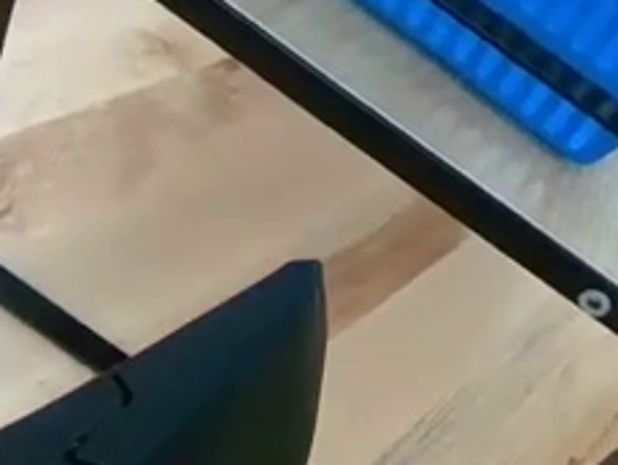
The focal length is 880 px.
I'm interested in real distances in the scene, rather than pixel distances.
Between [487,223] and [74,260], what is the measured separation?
0.172 meters

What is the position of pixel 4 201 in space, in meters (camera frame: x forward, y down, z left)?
(0.324, -0.012, 0.103)

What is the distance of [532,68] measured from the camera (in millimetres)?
173

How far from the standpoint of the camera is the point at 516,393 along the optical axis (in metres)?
0.352

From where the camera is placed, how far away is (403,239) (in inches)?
14.86

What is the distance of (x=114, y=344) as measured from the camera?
308mm

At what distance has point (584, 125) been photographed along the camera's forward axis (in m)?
0.203

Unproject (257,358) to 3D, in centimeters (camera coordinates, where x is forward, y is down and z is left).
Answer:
(8.5, 1.1, 0.4)

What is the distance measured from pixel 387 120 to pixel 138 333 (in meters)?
0.149

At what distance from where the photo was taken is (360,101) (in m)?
0.197

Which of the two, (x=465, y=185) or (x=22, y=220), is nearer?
(x=465, y=185)

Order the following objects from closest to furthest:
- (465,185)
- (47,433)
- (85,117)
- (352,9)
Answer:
(47,433) → (465,185) → (352,9) → (85,117)

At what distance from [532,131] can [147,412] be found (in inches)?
6.34

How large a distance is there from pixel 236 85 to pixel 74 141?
0.258 ft

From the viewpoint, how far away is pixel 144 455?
0.216 ft

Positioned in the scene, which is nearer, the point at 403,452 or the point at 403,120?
the point at 403,120

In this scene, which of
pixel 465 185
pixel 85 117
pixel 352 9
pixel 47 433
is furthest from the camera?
pixel 85 117

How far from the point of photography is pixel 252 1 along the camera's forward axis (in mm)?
204

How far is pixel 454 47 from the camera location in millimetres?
208

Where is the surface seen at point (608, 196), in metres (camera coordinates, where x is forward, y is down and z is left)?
(0.209, -0.009, -0.074)

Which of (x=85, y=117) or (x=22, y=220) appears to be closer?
(x=22, y=220)

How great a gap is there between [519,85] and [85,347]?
172 mm

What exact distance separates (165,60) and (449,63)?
203 mm
